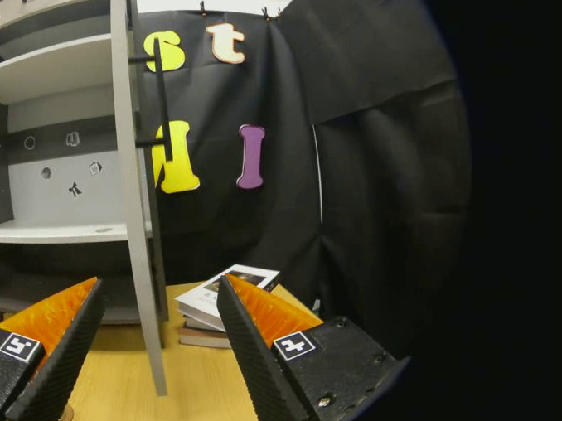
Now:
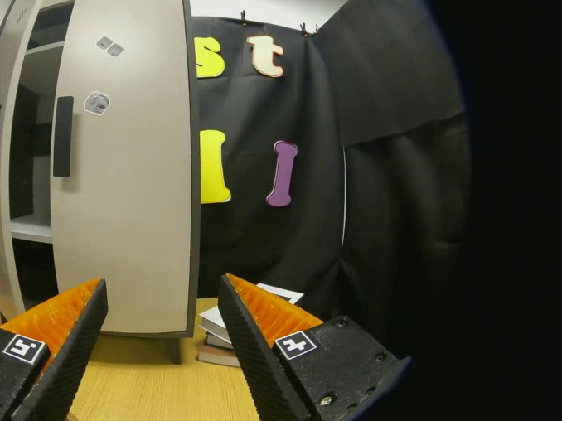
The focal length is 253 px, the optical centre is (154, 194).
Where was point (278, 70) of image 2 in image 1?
[240, 56]
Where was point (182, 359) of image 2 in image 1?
[165, 343]
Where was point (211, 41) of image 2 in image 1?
[171, 34]
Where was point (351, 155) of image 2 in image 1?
[321, 133]
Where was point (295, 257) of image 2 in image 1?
[273, 237]
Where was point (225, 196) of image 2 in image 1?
[194, 184]
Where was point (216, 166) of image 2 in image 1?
[183, 156]
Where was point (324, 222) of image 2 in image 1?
[300, 201]
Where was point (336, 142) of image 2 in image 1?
[305, 121]
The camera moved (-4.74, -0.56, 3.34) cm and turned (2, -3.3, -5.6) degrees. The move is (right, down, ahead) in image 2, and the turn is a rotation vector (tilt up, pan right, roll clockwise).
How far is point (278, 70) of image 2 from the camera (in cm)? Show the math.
In image 1: (240, 56)
Lens distortion: too large to triangulate
Estimated depth ≈ 82.0 cm
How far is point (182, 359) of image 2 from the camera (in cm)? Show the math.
In image 1: (165, 343)
Lens distortion: too large to triangulate
Estimated depth ≈ 41.0 cm
